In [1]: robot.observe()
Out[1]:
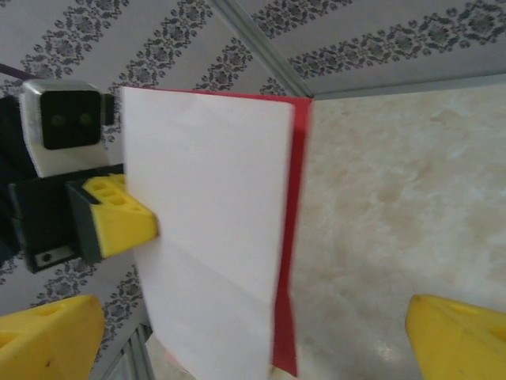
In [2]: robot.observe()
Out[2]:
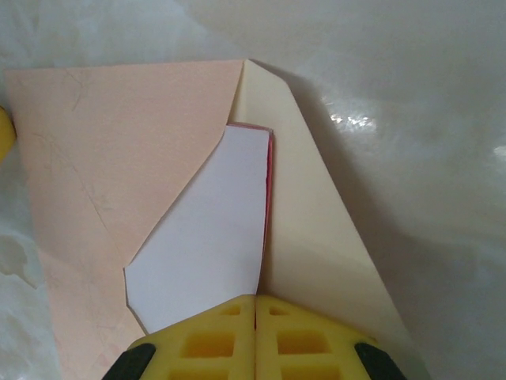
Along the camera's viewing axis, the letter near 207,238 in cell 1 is 0.156 meters out.
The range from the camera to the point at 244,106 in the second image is 0.085 meters.
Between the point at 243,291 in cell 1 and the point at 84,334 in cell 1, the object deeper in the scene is the point at 243,291 in cell 1.
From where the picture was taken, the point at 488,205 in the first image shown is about 0.352 meters away.
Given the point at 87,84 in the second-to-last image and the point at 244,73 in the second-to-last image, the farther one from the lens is the point at 244,73 in the second-to-last image.
